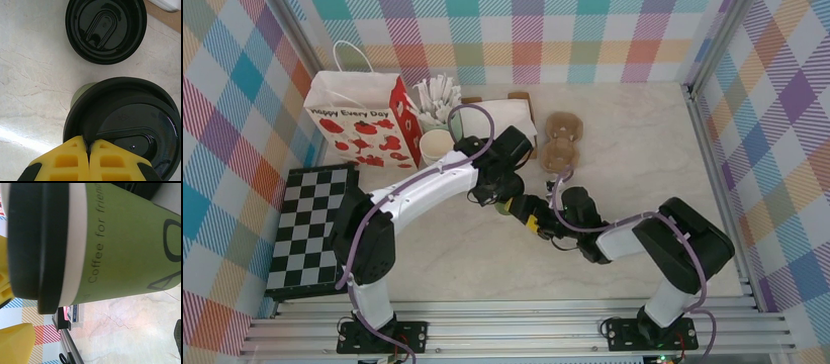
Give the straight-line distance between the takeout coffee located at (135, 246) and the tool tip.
around 5.4 cm
